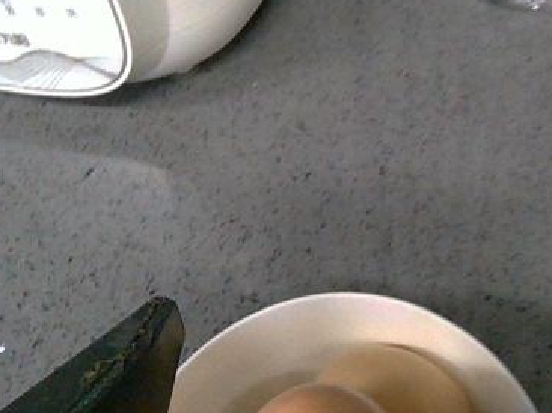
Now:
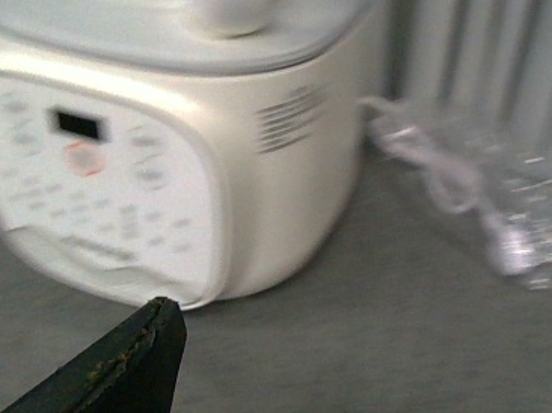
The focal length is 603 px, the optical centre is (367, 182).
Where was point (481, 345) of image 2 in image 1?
[468, 79]
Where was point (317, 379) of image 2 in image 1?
[277, 142]
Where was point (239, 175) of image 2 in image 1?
out of view
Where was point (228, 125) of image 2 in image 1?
out of view
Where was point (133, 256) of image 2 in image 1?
[27, 38]
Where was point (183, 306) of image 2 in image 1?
[104, 87]
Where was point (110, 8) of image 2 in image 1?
out of view
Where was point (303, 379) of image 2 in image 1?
[261, 145]
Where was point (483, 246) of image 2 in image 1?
out of view
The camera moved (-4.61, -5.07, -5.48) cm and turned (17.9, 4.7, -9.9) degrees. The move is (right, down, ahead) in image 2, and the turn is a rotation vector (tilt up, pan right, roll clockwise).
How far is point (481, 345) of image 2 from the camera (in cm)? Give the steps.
Match in image 1: (468, 79)
Lens distortion: small
Corrected for the turn = (468, 79) rotated by (-17.9, -4.7, 9.9) degrees = (417, 283)
Shift in x = 417 - 481 = -64 px
Pixels from centre = 417 - 367 = 50 px
Depth = (focal length * move right - pixels from centre * move ahead) / shift = (603 * (-4.61) - 50 * (-5.48)) / (-64) = (-2779.83 - (-274)) / (-64) = -2505.83 / (-64) = 39.2 cm
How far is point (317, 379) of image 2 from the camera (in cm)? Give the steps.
Match in image 1: (277, 142)
Lens distortion: small
Corrected for the turn = (277, 142) rotated by (-17.9, -4.7, 9.9) degrees = (214, 313)
Shift in x = 214 - 317 = -103 px
Pixels from centre = 214 - 367 = -153 px
Depth = (focal length * move right - pixels from centre * move ahead) / shift = (603 * (-4.61) - (-153) * (-5.48)) / (-103) = (-2779.83 - 838.44) / (-103) = -3618.27 / (-103) = 35.1 cm
